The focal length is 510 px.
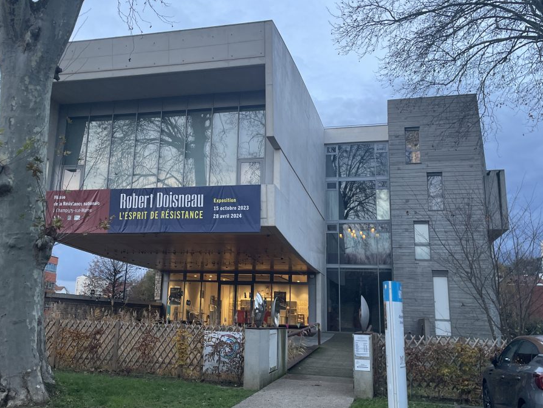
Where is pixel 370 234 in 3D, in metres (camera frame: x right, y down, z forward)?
(5.63, 1.73, 29.91)

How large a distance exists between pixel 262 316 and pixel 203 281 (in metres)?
18.3

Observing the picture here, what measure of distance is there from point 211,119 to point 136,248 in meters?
7.48

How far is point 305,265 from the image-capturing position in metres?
26.8

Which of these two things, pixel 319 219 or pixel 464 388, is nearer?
pixel 464 388

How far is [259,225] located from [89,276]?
4488 cm

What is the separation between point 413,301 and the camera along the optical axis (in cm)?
2637

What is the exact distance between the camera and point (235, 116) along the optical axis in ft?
69.9

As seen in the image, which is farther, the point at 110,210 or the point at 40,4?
the point at 110,210

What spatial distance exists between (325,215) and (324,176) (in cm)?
247

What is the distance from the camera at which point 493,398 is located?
8.91 m

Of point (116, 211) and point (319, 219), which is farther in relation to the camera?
point (319, 219)

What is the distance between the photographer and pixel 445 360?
10.8 metres

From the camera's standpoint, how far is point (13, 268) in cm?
838

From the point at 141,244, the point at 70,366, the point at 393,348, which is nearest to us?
the point at 393,348

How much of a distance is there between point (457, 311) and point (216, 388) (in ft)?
58.6

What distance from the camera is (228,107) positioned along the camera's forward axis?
70.3 ft

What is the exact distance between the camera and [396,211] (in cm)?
2766

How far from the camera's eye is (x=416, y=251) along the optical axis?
2722cm

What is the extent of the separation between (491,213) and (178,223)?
11627 millimetres

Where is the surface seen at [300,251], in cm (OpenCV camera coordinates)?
(124, 207, 2261)

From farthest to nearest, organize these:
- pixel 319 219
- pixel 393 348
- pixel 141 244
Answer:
pixel 319 219
pixel 141 244
pixel 393 348

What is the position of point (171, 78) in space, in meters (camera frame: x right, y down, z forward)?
(-4.02, -5.06, 20.20)
